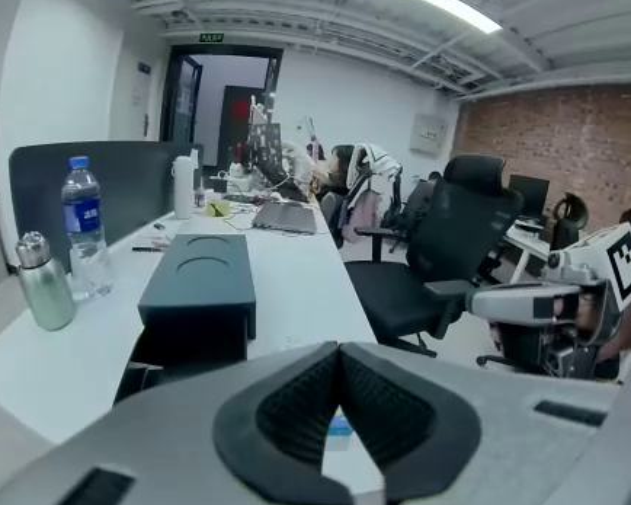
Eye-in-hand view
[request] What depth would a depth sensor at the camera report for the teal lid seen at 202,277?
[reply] 31 centimeters.
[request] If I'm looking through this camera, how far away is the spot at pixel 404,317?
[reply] Estimated at 77 centimeters.
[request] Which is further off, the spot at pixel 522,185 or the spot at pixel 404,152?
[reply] That would be the spot at pixel 404,152.
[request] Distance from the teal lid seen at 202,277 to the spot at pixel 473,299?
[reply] My estimate is 34 centimeters.
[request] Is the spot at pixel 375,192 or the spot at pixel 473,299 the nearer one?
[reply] The spot at pixel 473,299 is nearer.
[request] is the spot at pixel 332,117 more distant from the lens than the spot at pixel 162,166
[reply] yep
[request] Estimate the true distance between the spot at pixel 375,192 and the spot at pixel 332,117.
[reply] Approximately 237 centimeters.
